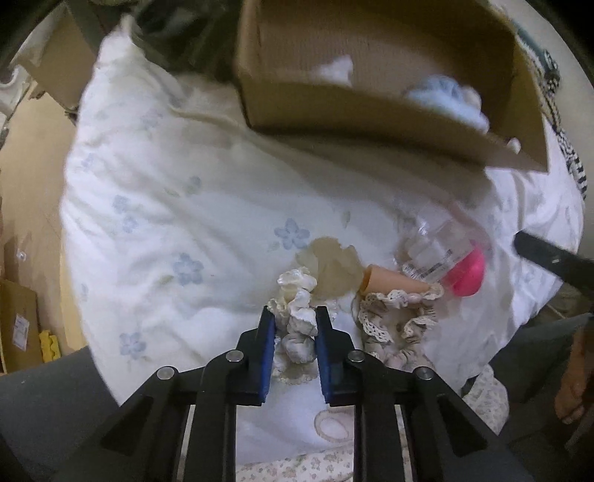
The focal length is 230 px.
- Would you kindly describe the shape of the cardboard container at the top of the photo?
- It is a rectangular box with an open top.
- How far does point (x=444, y=172) lie from the point of view of this shot? Roughly is fine. Reply in plain English.
- Close to 7 in.
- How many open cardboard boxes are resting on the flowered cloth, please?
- There is one open cardboard box on the cloth.
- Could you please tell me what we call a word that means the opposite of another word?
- A word with the opposite meaning is called an antonym.
- Depth estimate for point (x=175, y=334), please. Roughly is fine. Reply in plain English.
- The depth is 5 in.
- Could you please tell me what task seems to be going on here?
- Picking up small fabric items
- Need to know the nearer one: point (x=204, y=182) or the ruffled scrunchie at (x=297, y=315). Reply in plain English.
- The ruffled scrunchie at (x=297, y=315) sits closer.
- Work out how far the ruffled scrunchie at (x=297, y=315) is from point (x=204, y=182). Roughly is fine. Reply in plain English.
- Around 4 in.
